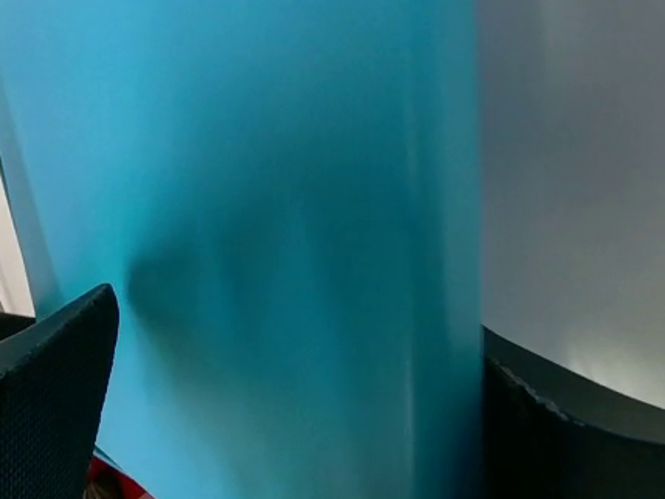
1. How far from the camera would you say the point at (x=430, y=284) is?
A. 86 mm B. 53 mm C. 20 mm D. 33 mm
A. 86 mm
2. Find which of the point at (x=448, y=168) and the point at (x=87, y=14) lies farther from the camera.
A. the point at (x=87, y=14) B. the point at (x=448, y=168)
A. the point at (x=87, y=14)
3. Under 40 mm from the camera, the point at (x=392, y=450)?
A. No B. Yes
A. No
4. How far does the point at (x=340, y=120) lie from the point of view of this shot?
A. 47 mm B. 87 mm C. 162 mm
B. 87 mm
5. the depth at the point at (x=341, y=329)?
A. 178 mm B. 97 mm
B. 97 mm
